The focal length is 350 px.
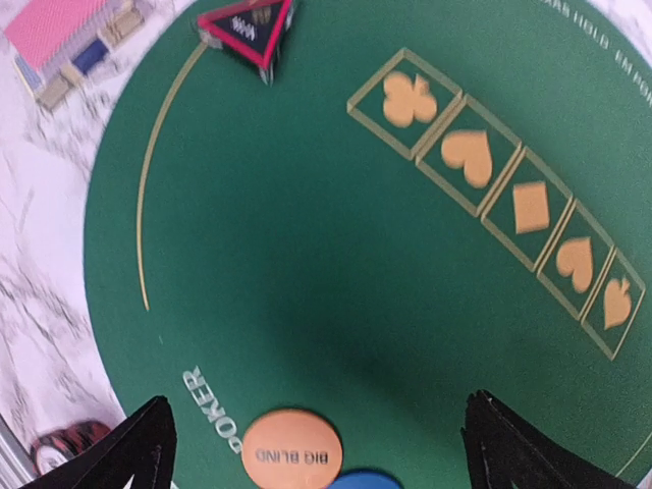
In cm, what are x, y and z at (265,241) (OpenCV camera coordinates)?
(-2.5, 0.0, 16.5)

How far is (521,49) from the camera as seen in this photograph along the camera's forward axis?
0.186 metres

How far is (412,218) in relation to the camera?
16.7 cm

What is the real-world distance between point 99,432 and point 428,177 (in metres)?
0.220

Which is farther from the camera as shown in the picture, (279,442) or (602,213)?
(602,213)

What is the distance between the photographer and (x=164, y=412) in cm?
8.8

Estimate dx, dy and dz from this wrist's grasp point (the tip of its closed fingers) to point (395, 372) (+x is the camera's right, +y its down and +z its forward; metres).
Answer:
(0.036, 0.010, 0.063)

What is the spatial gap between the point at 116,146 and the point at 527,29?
283 mm

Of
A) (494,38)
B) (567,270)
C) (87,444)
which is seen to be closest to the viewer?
(87,444)

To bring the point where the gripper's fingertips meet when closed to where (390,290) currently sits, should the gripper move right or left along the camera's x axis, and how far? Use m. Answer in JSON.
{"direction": "right", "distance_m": 0.033}

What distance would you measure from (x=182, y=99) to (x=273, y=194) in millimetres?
79

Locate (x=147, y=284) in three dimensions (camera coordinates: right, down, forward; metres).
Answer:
(-0.085, 0.021, 0.161)

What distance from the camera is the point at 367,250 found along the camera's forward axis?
6.50 inches

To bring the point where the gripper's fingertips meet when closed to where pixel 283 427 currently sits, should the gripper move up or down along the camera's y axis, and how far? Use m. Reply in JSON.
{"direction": "down", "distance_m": 0.036}

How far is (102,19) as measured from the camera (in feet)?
0.523

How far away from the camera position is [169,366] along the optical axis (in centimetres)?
15.5

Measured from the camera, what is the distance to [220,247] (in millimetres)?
164

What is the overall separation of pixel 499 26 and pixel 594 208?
136 millimetres

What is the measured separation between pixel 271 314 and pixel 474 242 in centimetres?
10.6

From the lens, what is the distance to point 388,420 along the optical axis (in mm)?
153

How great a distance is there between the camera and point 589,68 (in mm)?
186

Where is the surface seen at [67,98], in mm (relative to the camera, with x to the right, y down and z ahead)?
(-166, -95, 179)

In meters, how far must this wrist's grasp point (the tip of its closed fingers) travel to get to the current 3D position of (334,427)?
0.070

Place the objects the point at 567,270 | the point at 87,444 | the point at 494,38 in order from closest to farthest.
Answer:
1. the point at 87,444
2. the point at 567,270
3. the point at 494,38

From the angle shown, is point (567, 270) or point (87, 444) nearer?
point (87, 444)

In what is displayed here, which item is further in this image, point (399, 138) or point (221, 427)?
point (399, 138)

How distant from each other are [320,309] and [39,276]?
0.167 m
